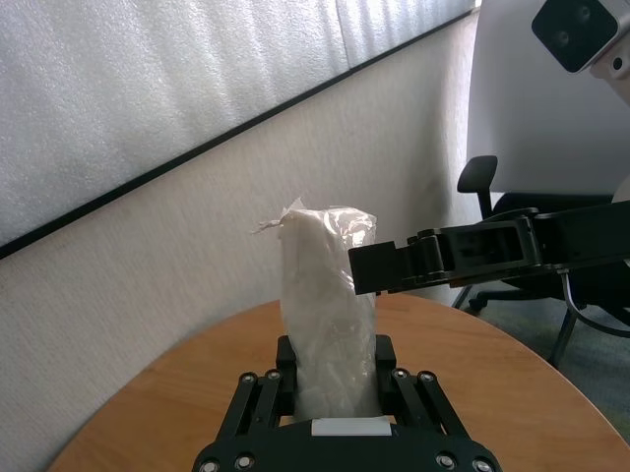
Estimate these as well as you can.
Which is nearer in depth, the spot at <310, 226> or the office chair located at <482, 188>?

spot at <310, 226>

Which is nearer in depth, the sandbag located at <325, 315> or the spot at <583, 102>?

sandbag located at <325, 315>

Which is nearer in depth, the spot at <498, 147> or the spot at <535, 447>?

spot at <535, 447>

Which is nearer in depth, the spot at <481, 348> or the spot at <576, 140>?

spot at <481, 348>

